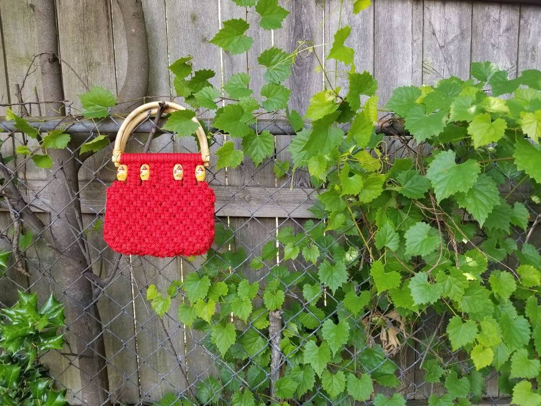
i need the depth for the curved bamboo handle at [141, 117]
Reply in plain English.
The range from the camera to the curved bamboo handle at [141, 117] is 116.2cm.
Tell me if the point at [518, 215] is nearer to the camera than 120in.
yes
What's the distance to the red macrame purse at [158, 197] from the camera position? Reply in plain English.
The distance between the lens and the red macrame purse at [158, 197] is 113.5cm.
